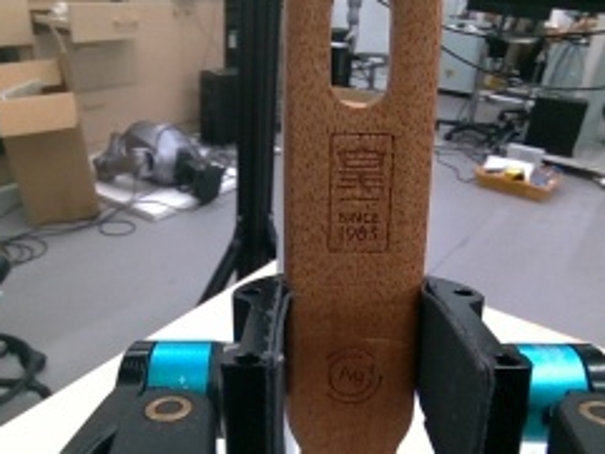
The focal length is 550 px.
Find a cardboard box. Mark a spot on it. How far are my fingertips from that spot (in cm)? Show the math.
Where the fingertips would meet: pixel (345, 332), depth ≈ 11.4 cm
Cardboard box: pixel (38, 116), depth ≈ 193.2 cm
Ahead = object depth − fingertip depth = 193.2 − 11.4 = 181.8 cm
Right of the fingertips ≈ -93.7 cm
Down from the fingertips ≈ -64.8 cm
Total distance = √(ahead² + right² + down²) = √(181.8² + (-93.7)² + (-64.8)²) = 214.5 cm
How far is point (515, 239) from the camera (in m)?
2.411
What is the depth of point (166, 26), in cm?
291.4
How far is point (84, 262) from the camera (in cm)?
201.0
